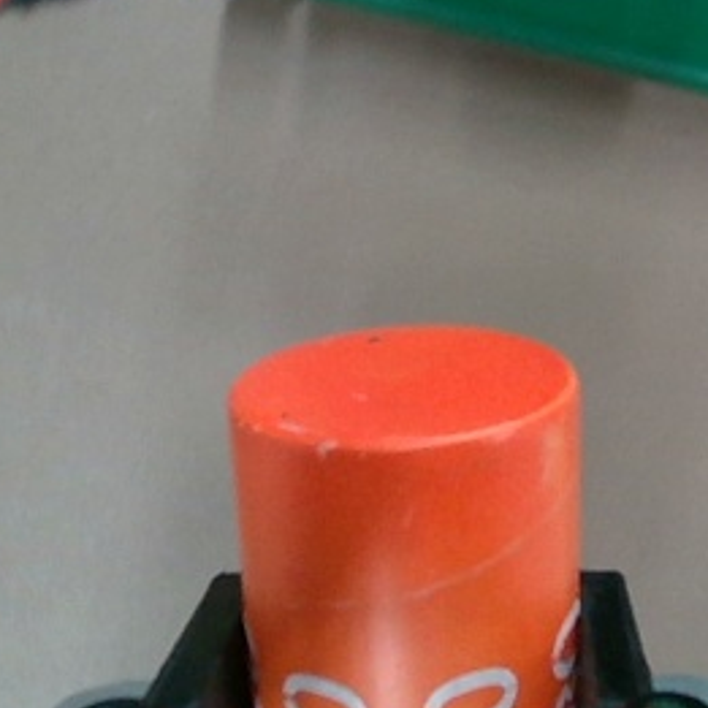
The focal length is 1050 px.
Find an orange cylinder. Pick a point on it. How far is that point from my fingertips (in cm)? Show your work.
Where the fingertips would meet: pixel (420, 628), depth ≈ 16.4 cm
Orange cylinder: pixel (408, 457), depth ≈ 11.5 cm
Ahead = object depth - fingertip depth = 11.5 - 16.4 = -4.9 cm
Right of the fingertips ≈ 0.2 cm
Down from the fingertips ≈ -3.8 cm
Distance = √(ahead² + right² + down²) = √((-4.9)² + 0.2² + (-3.8)²) = 6.2 cm
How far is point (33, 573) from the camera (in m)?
0.309
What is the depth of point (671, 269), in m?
0.327
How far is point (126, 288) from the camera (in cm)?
29.7
